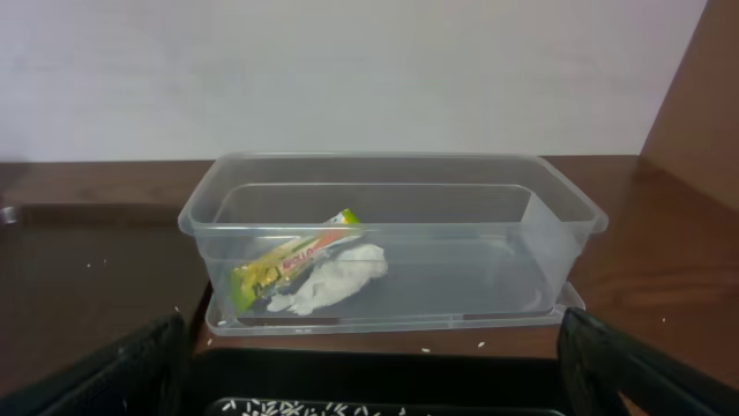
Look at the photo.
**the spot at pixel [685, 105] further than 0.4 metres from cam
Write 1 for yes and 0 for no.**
1

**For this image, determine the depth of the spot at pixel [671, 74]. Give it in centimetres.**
59.8 centimetres

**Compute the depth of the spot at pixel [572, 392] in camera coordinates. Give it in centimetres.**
8.4 centimetres

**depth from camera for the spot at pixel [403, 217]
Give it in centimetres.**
40.0 centimetres

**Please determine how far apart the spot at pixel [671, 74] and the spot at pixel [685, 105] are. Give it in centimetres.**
5.7 centimetres

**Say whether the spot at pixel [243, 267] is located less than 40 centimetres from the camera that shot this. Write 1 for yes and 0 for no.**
1

